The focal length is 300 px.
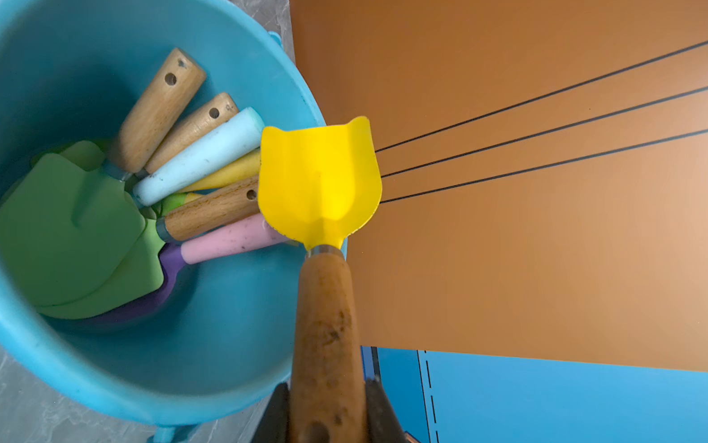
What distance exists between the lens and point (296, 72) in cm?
21.8

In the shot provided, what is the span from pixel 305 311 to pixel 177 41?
178 mm

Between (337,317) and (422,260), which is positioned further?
(422,260)

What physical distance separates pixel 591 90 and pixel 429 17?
8.33 inches

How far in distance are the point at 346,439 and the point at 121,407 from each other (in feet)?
0.295

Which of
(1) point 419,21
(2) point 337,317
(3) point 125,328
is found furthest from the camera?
(1) point 419,21

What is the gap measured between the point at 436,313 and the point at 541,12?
35.3cm

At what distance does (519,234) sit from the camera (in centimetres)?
37.2

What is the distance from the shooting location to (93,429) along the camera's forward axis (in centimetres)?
21.9

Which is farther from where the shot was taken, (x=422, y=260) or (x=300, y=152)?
(x=422, y=260)

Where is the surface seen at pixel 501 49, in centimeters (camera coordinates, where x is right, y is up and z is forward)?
(17.4, 19.1, 37.9)

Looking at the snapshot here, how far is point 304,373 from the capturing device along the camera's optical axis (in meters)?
0.076

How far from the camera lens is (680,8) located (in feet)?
1.000

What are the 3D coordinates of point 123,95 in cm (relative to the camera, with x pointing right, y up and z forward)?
(-15.7, 8.0, 19.4)

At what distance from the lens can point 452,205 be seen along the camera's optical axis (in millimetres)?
409

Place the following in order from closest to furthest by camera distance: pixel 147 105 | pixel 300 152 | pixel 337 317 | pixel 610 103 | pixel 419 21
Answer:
pixel 337 317 < pixel 300 152 < pixel 147 105 < pixel 610 103 < pixel 419 21

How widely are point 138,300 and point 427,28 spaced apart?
0.448 meters

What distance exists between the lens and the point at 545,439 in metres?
0.360

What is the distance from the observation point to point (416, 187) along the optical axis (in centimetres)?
43.3

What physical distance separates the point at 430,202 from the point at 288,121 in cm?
24.8

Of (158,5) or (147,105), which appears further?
(147,105)

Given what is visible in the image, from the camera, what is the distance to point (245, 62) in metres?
0.203

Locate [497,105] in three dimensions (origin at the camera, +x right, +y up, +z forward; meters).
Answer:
(0.172, 0.130, 0.381)
